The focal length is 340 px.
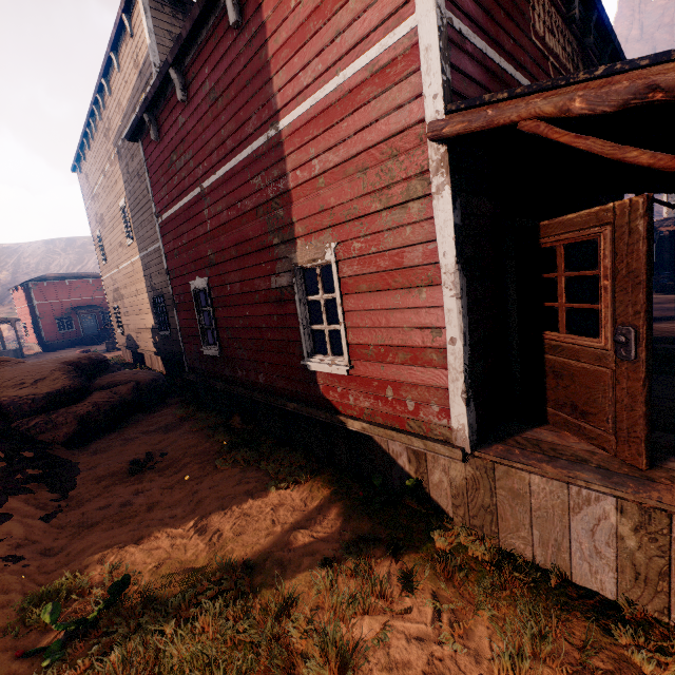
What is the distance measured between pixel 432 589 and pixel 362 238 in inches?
140

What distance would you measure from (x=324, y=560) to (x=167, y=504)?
2.82m

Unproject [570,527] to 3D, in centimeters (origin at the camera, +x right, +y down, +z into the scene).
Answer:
(198, 162, 288)

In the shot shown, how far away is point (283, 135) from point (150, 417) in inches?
314

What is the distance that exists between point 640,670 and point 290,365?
4642 mm

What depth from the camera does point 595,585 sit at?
9.27 feet

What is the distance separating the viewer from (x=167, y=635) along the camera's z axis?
2.93 meters

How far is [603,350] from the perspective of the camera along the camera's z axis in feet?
9.80

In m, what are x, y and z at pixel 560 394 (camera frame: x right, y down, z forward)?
(2.35, 0.61, 3.55)

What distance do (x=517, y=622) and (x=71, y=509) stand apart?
5985 mm

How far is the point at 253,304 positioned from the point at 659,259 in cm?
2772

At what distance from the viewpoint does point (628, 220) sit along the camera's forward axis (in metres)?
2.60

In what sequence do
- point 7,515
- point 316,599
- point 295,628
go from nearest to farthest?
point 295,628
point 316,599
point 7,515

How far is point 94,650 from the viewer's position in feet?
9.03

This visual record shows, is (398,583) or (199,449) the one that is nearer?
(398,583)

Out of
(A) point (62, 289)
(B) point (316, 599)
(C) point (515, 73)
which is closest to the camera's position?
(B) point (316, 599)

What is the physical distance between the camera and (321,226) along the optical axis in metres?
4.34

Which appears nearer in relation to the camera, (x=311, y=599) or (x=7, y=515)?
(x=311, y=599)

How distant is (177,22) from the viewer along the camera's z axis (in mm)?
9430

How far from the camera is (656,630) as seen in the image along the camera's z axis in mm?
2488

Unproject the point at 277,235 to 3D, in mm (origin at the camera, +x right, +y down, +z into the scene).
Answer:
(-895, -1528, 5066)

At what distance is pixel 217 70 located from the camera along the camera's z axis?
534cm

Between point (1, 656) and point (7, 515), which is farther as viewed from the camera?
point (7, 515)
